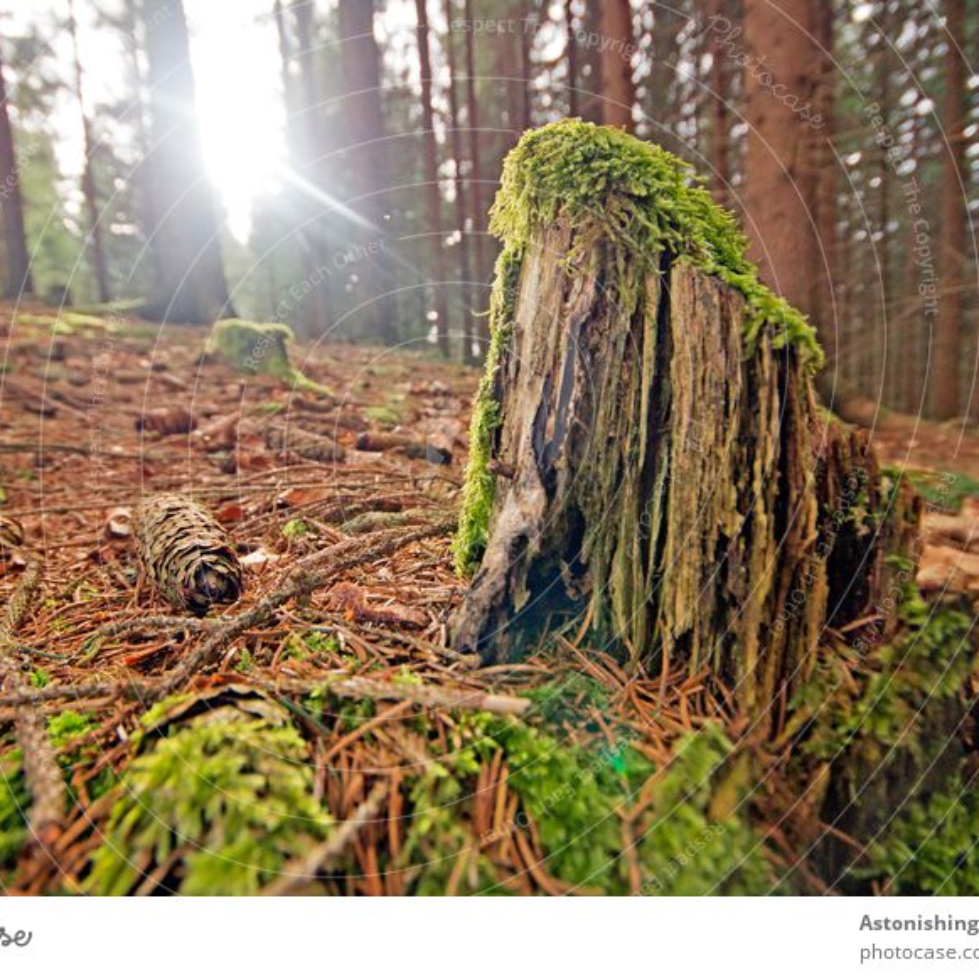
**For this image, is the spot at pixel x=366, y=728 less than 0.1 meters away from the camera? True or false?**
False

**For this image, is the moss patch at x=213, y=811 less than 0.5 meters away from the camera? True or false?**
True

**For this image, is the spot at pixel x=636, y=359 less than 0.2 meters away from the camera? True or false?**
False

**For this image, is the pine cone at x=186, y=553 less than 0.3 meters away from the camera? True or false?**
False

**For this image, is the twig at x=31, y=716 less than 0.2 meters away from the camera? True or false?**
False

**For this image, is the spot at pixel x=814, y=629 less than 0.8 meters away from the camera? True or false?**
True

